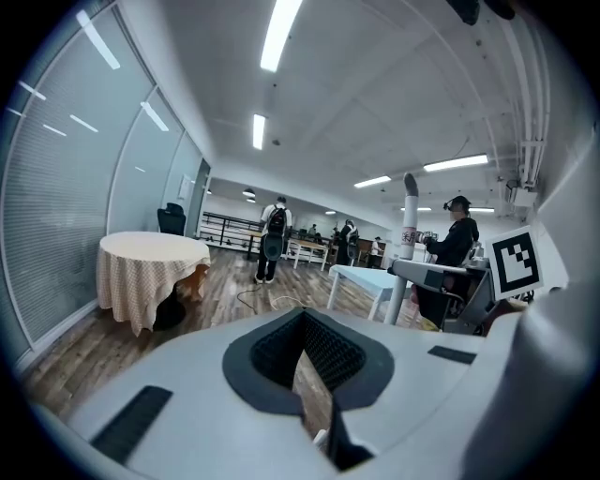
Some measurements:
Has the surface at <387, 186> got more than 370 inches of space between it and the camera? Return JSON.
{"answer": false}
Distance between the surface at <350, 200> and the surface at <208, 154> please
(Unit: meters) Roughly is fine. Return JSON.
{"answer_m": 4.85}
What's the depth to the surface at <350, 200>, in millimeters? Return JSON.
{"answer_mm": 5221}
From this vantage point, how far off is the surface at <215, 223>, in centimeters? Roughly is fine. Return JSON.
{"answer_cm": 414}
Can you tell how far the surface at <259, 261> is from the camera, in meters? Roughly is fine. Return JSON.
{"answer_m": 2.50}
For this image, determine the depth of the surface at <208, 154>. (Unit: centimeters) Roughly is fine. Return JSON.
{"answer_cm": 286}
